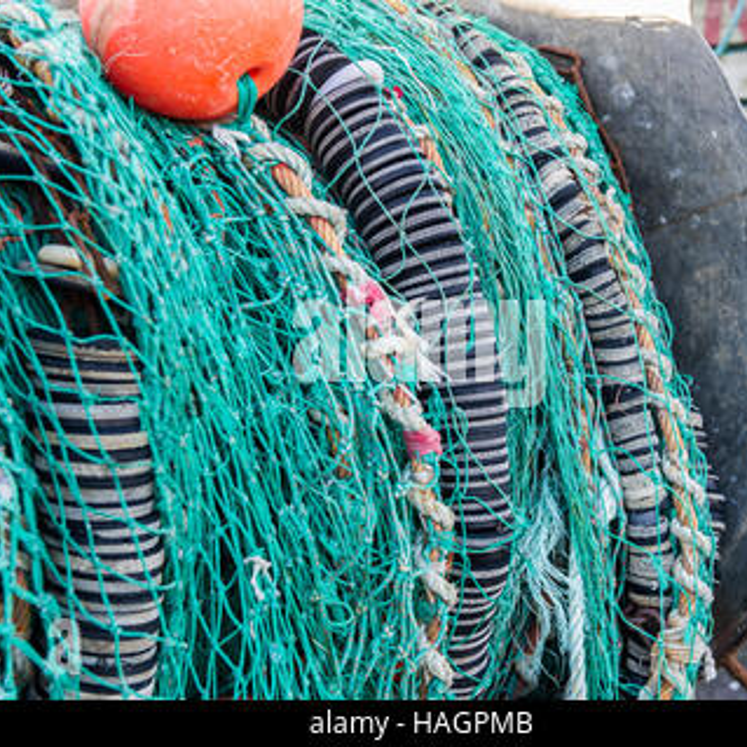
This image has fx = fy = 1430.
The black weighted rope near (422, 279) is approximately 0.08 m in width.
